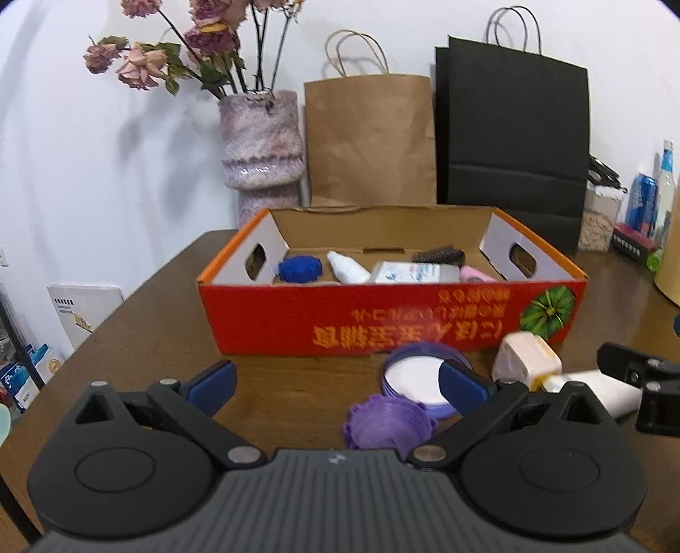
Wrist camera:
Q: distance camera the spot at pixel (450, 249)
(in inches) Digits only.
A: 15.5
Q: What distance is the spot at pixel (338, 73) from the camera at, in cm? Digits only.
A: 45.7
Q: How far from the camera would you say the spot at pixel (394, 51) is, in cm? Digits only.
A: 42.6
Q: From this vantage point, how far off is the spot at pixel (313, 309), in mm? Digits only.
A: 229
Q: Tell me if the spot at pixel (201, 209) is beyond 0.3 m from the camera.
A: Yes.
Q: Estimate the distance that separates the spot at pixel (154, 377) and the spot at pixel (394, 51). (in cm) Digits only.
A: 57.3
